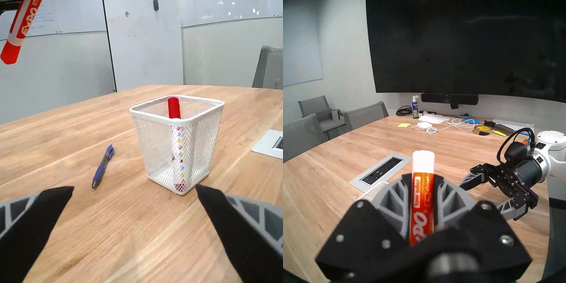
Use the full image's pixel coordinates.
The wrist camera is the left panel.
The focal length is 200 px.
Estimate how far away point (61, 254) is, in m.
0.195
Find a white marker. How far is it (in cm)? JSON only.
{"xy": [28, 11], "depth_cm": 16.5}
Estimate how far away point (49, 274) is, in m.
0.173
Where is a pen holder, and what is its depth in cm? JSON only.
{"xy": [178, 150], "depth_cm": 22.6}
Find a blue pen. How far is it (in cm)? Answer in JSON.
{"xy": [102, 166], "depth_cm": 33.8}
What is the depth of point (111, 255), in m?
0.191
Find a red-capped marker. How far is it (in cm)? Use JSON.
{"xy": [173, 108], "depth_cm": 29.6}
